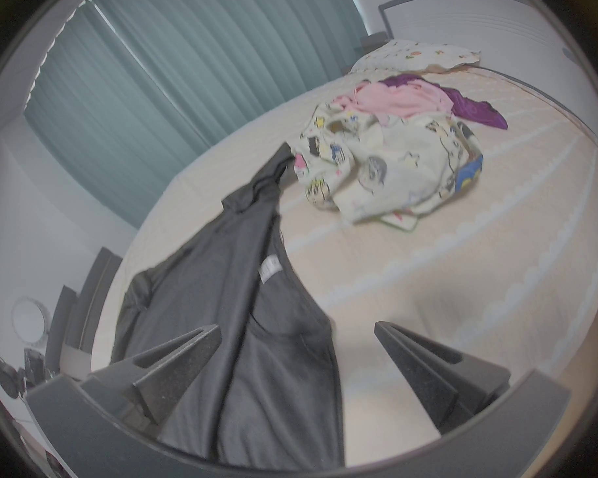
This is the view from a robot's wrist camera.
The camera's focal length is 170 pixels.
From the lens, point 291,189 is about 27.1 cm away.
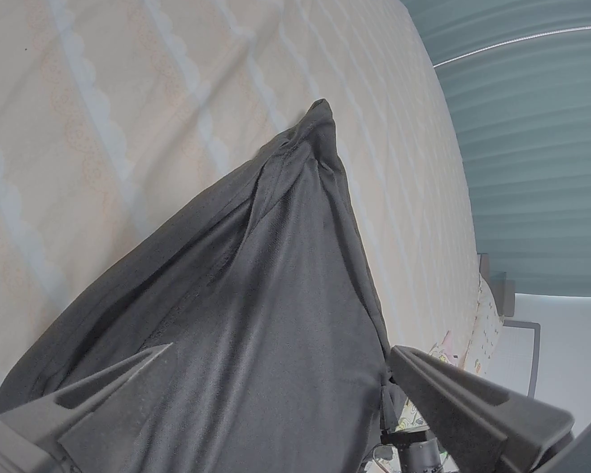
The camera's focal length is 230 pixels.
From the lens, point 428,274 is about 49.2 cm away.
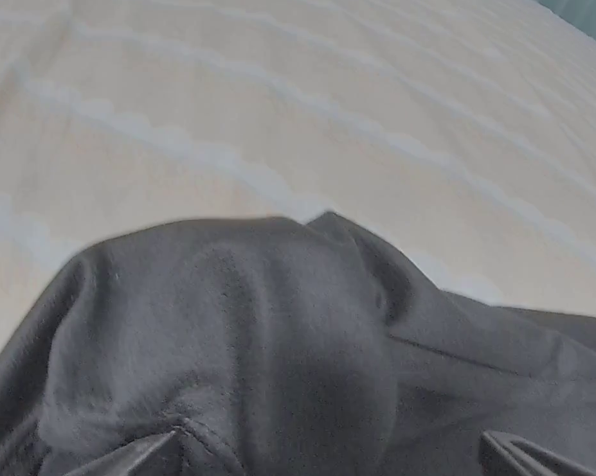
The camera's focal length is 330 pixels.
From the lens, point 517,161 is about 20.5 cm away.
